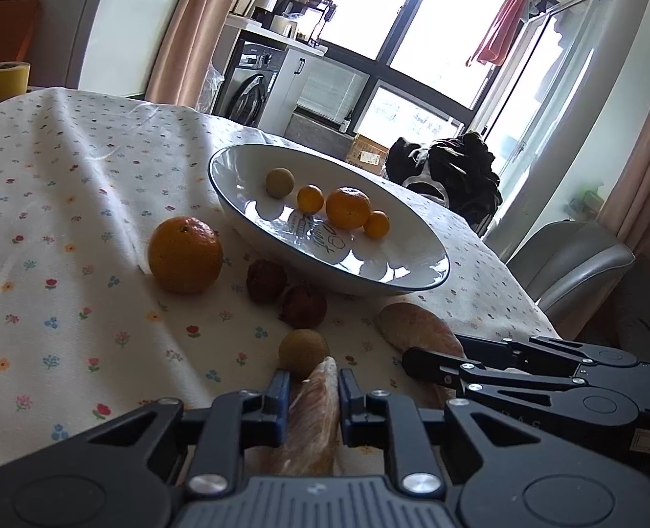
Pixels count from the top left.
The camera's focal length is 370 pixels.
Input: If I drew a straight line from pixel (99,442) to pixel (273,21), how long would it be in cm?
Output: About 211.7 centimetres.
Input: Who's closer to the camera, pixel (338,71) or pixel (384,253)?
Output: Pixel (384,253).
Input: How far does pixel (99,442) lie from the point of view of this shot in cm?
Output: About 6.5 centimetres.
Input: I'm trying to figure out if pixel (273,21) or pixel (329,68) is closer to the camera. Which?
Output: Pixel (273,21).
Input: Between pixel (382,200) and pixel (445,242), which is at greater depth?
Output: Pixel (445,242).
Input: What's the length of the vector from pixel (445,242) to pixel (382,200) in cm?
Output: About 12.4 centimetres.
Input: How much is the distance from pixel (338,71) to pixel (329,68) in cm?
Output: About 6.9 centimetres.
